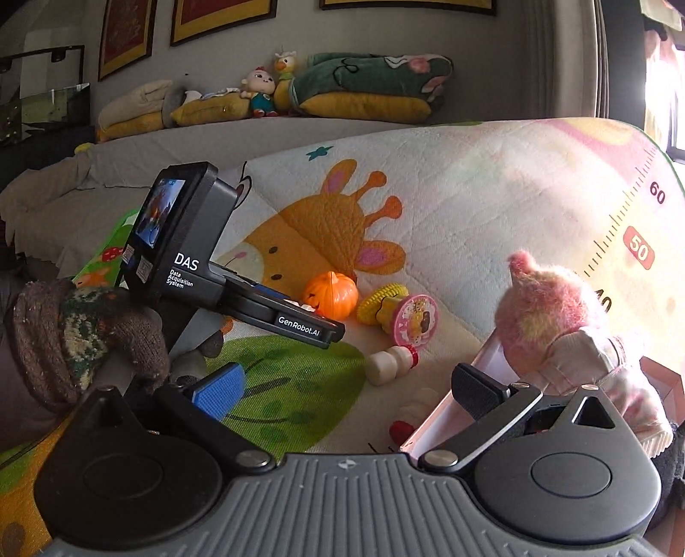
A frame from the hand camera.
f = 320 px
As the crow flies, pixel (484,540) to the pink plush at (557,317) is 179 mm.
Along the camera's viewing axis, pixel (84,232) is 912 mm out.
Measured from the camera, the closer of pixel (342,383) and the pink plush at (557,317) is the pink plush at (557,317).
